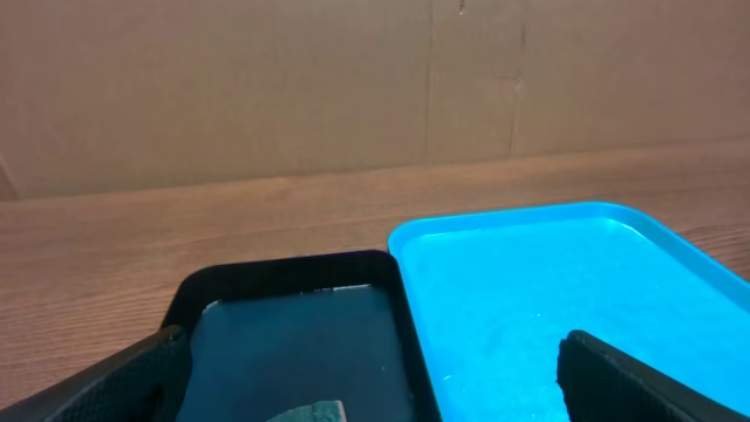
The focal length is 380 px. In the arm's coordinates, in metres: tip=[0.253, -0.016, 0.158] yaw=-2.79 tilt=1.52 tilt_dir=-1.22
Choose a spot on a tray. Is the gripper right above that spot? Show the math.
Tray: pixel (519, 276)
Where the gripper would land: below the picture
Gap right in the picture ≈ 0.137 m
Gap up in the picture ≈ 0.229 m
Picture right, in the arm's axes = (cos(yaw), sin(yaw)) = (cos(-2.79), sin(-2.79)) = (-0.939, -0.344)
Picture up, in the arm's axes = (-sin(yaw), cos(yaw)) = (0.344, -0.939)
Move = gap right × picture right + gap up × picture up = 0.137 × (-0.939, -0.344) + 0.229 × (0.344, -0.939) = (-0.050, -0.262) m
Goal = tip + move = (0.253, -0.016) + (-0.050, -0.262) = (0.203, -0.278) m
Distance to move = √((-0.050)² + (-0.262)²) = 0.267 m
Lined up (within 0.02 m)? 0.267 ≥ 0.02, so no
